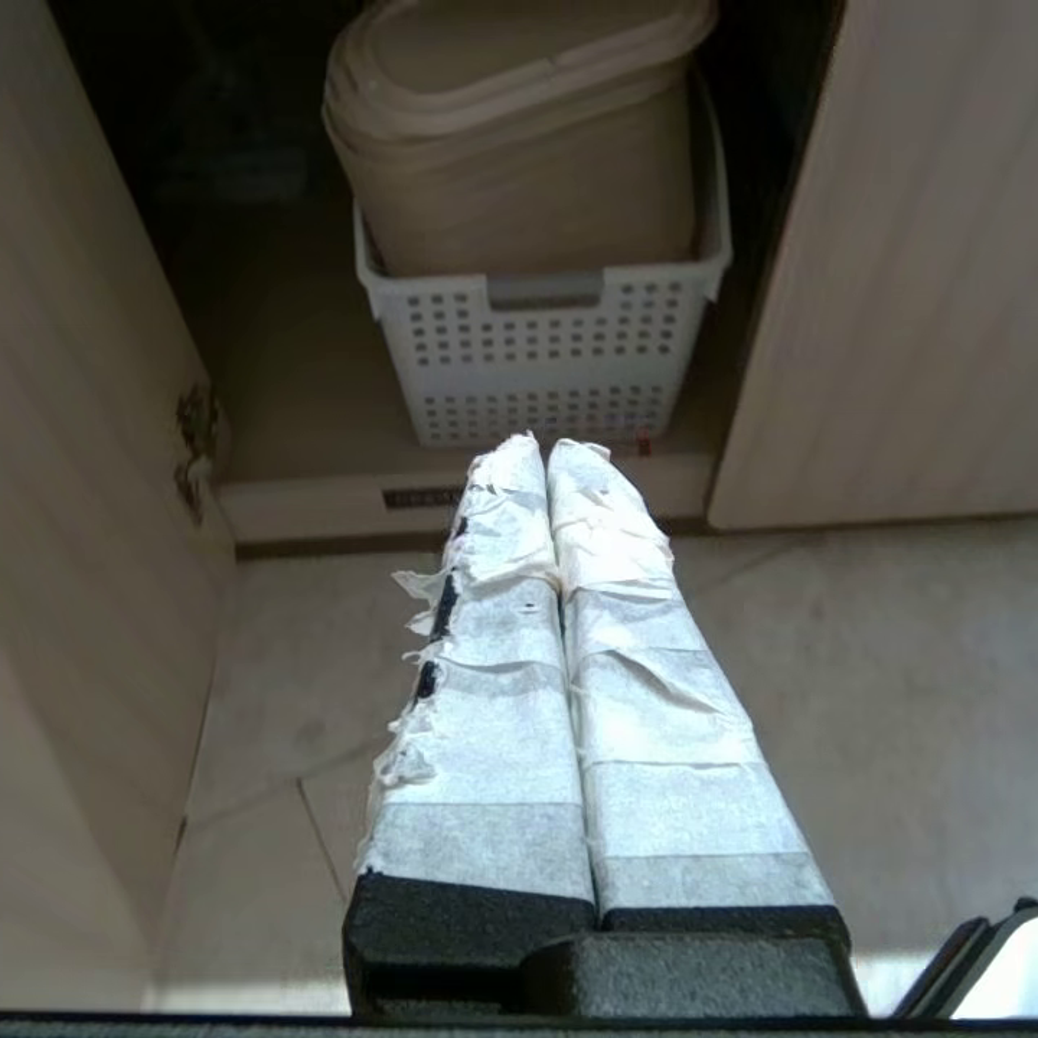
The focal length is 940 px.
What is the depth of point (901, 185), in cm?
49.2
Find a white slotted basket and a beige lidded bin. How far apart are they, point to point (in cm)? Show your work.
White slotted basket: at (551, 353), depth ≈ 69.5 cm
Beige lidded bin: at (515, 131), depth ≈ 56.9 cm
Offset in the image plane ≈ 11.6 cm
Depth offset = 69.5 - 56.9 = 12.6 cm
Straight-line distance = √(offset in the image plane² + depth offset²) = √(11.6² + 12.6²) = 17.1 cm
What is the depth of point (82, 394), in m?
0.530
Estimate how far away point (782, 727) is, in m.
0.734
